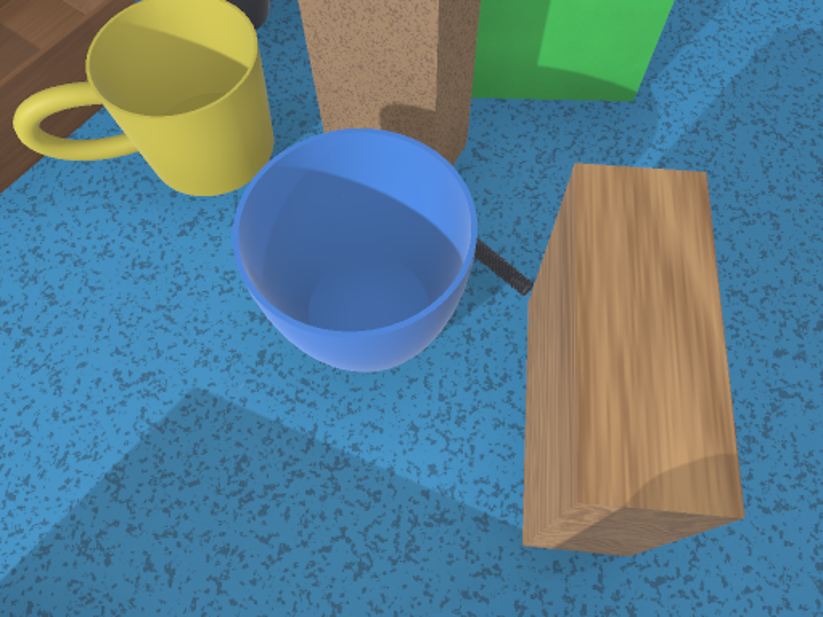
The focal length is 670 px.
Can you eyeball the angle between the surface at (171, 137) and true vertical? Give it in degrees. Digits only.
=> 5
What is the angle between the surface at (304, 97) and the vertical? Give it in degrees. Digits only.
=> 90
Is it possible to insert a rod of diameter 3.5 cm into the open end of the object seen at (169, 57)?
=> Yes.
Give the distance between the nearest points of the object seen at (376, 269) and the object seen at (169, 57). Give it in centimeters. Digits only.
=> 4.7
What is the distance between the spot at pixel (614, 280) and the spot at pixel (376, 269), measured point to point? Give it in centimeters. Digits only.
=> 13.6
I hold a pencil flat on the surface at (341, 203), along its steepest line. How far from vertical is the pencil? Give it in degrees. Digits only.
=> 12
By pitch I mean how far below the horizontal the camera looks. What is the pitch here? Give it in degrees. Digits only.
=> 65
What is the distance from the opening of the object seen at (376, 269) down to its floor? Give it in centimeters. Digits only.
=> 7.0
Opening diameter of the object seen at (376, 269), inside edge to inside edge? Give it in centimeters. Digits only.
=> 8.1
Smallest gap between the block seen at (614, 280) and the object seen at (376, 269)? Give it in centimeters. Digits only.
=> 2.8
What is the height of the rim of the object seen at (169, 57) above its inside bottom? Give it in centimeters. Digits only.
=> 5.6
